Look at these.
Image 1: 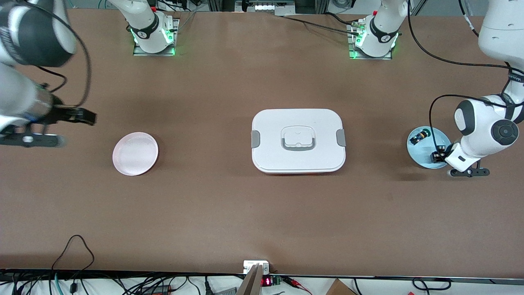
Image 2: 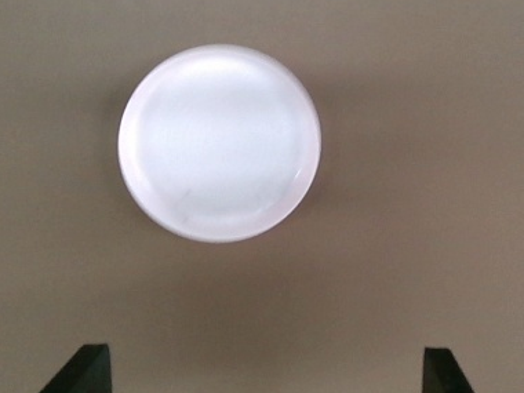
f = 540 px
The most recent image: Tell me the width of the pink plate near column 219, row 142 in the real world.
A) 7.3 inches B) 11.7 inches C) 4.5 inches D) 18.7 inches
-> A)
